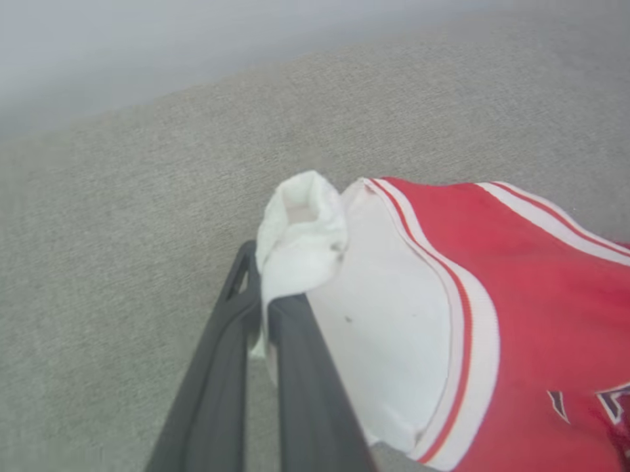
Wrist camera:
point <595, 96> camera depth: 29.6 cm
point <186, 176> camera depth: 21.9 cm
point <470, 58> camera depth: 29.8 cm
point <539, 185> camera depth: 24.8 cm
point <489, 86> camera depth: 28.4 cm
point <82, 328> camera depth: 17.3 cm
